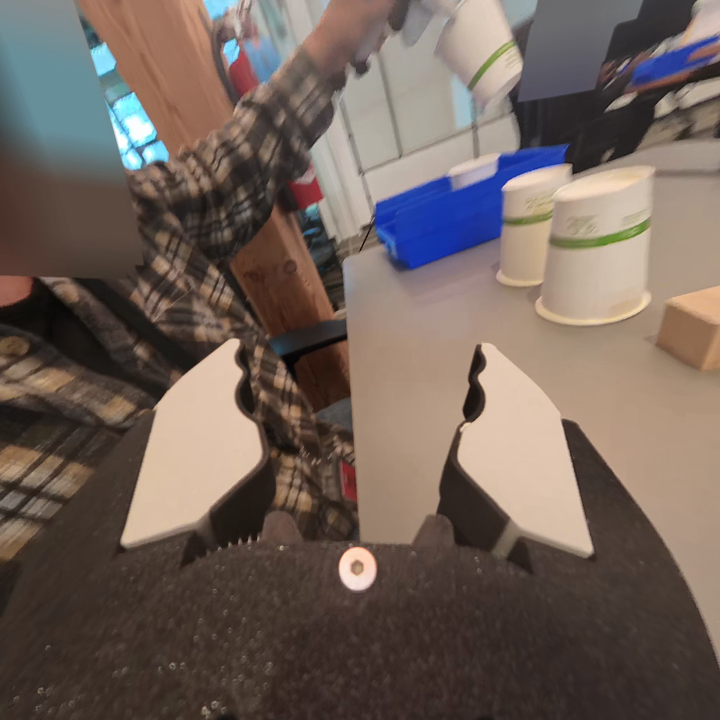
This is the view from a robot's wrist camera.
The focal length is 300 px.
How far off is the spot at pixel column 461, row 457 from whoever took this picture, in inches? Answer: 2.9 inches
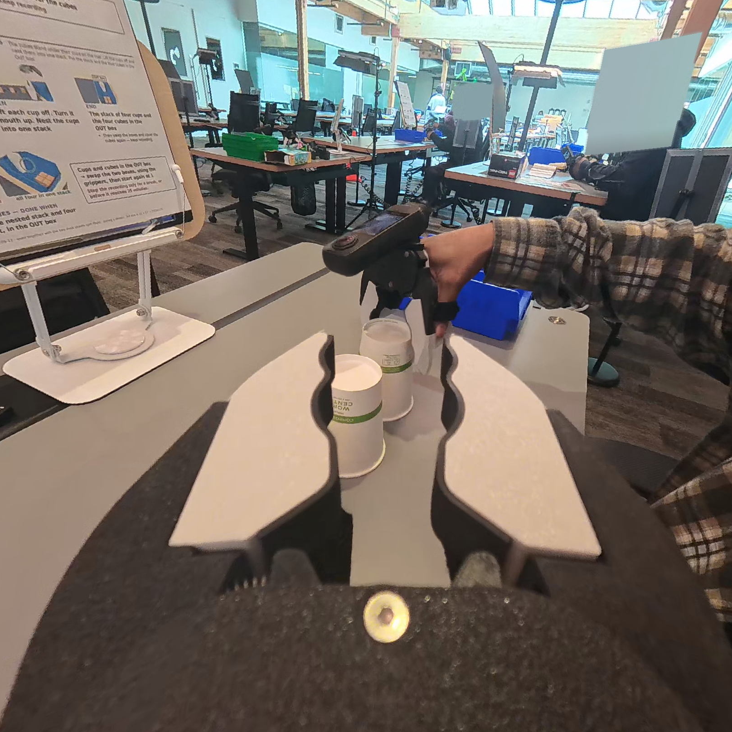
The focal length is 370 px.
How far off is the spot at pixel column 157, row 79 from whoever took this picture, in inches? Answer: 19.4 inches
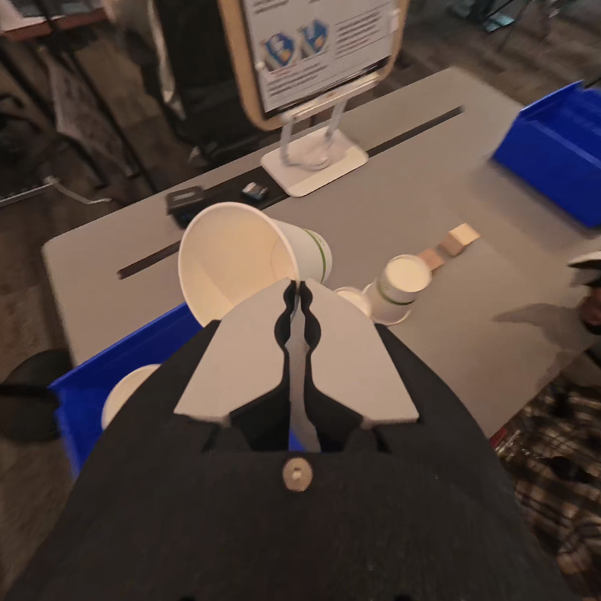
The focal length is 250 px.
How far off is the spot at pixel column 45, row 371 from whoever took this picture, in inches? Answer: 43.1 inches
